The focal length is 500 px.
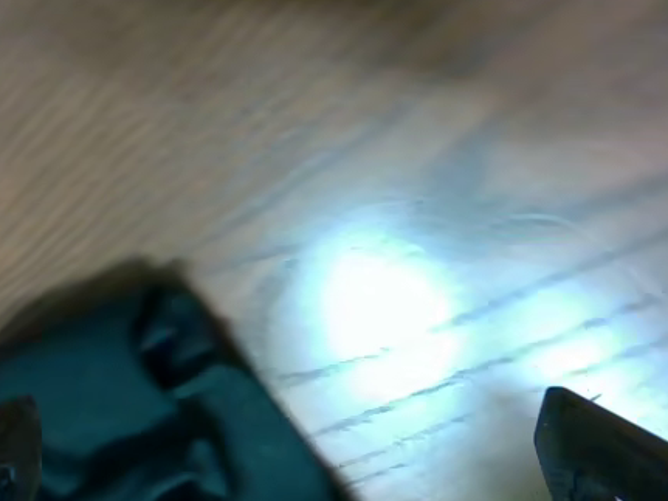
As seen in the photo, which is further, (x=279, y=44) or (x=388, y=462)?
(x=388, y=462)

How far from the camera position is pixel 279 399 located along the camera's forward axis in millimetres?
196

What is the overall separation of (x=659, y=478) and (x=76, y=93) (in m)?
0.17

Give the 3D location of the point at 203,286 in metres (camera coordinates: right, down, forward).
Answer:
(-0.048, 0.013, 0.181)

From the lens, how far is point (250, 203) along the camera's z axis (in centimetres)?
16.6

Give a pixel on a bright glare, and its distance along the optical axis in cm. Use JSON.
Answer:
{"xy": [375, 303], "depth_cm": 17.4}

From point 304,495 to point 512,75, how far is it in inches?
6.88

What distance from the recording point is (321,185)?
160 mm

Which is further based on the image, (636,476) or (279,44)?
(279,44)

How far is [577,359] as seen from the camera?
0.17 meters

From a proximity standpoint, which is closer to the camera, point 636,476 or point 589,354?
point 636,476

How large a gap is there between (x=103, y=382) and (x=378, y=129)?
135 millimetres

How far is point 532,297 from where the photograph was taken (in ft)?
0.55

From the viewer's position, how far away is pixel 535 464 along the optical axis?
0.631 ft

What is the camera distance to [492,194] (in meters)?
0.15

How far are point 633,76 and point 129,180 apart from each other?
0.503ft

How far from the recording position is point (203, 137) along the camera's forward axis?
159 millimetres

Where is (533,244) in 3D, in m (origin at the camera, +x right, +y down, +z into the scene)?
(0.061, -0.002, 0.160)
